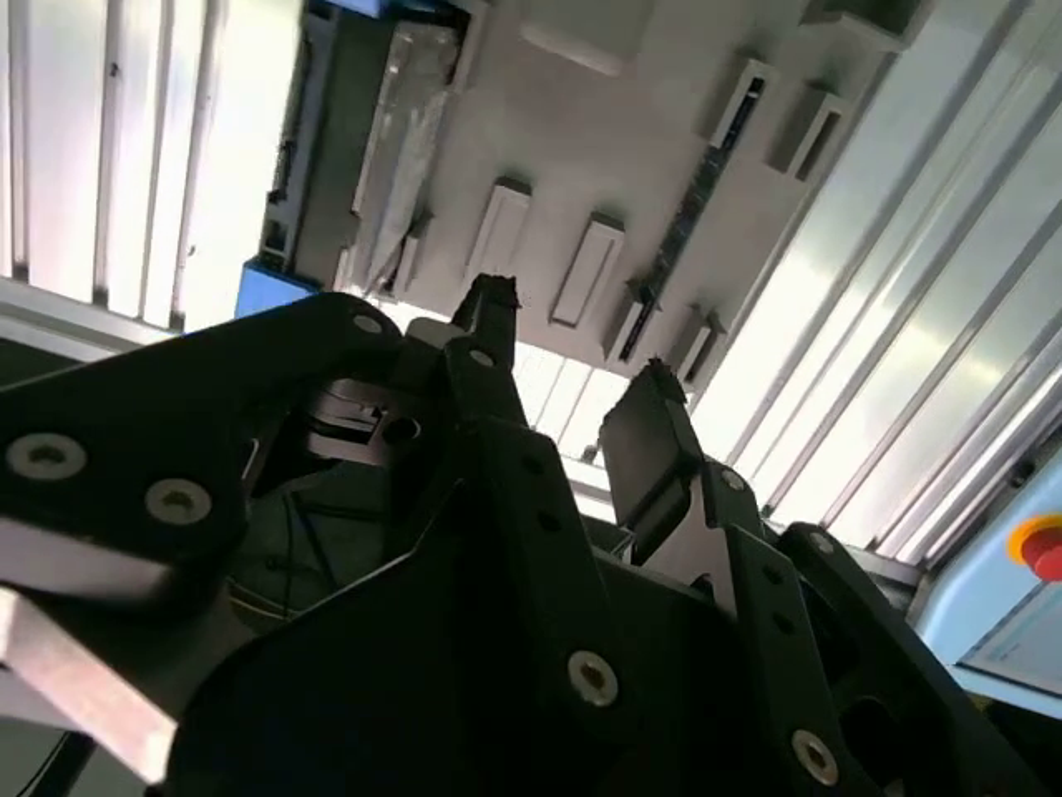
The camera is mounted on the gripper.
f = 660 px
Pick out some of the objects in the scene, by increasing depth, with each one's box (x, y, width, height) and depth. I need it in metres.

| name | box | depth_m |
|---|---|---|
| blue plastic part | [236, 261, 81, 56] | 0.174 |
| black strip | [619, 78, 148, 284] | 0.286 |
| red emergency stop button | [1007, 515, 55, 68] | 0.362 |
| blue plastic part | [916, 452, 146, 267] | 0.392 |
| light blue control box | [916, 452, 146, 267] | 0.408 |

